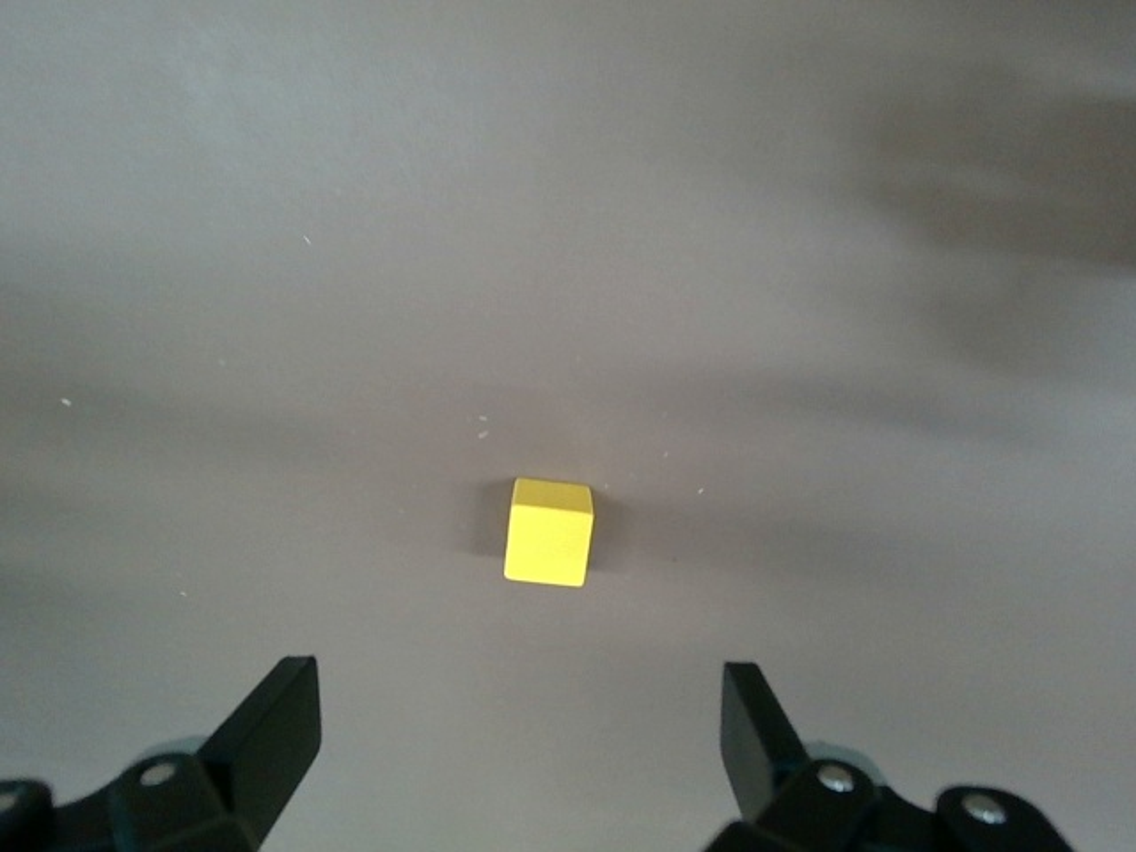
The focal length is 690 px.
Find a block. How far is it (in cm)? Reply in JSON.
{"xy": [545, 533], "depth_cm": 41.2}
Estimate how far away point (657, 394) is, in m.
0.44
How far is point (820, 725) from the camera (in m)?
0.51
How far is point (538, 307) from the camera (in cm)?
42.2
